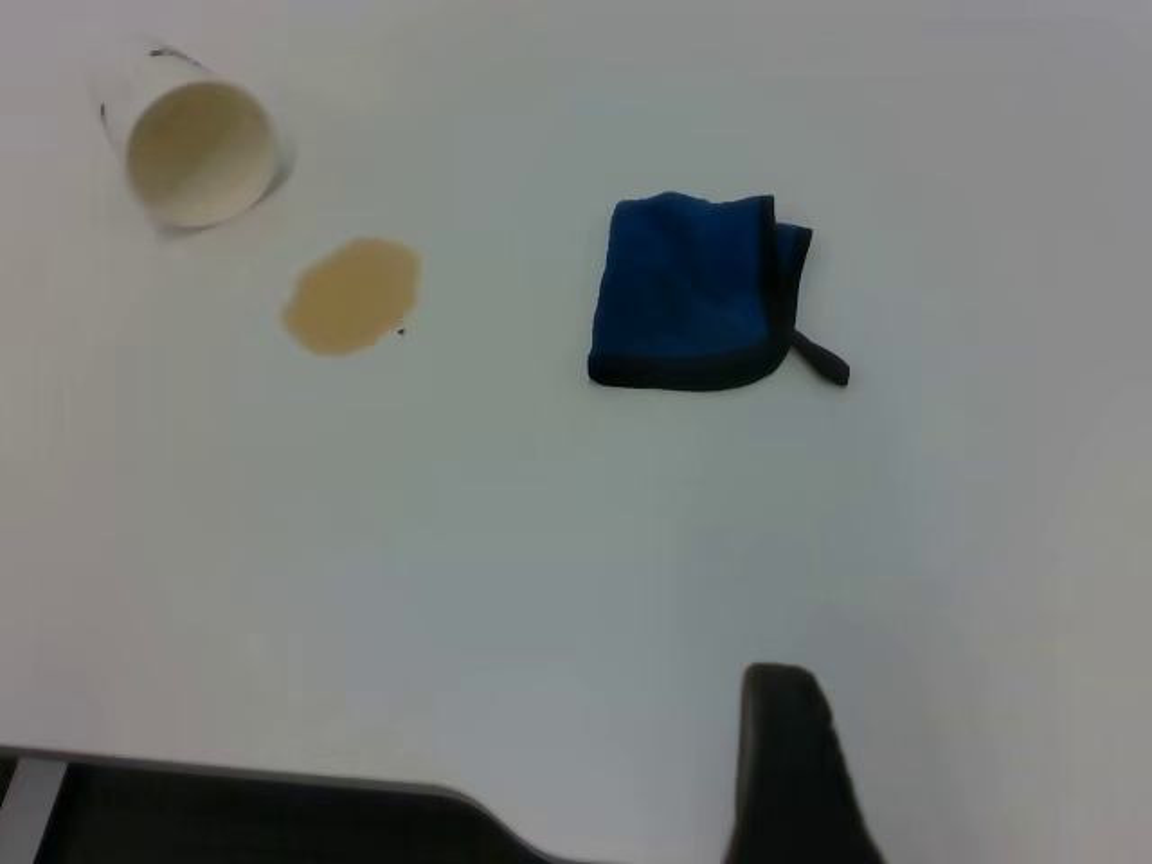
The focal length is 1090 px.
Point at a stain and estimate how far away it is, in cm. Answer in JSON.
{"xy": [357, 296], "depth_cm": 62.3}
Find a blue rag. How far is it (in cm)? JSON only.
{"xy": [702, 278], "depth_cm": 59.6}
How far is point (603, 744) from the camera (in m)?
0.474
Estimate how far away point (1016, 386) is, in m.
0.561
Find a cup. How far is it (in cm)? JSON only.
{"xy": [189, 134], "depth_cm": 63.5}
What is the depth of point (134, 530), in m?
0.548
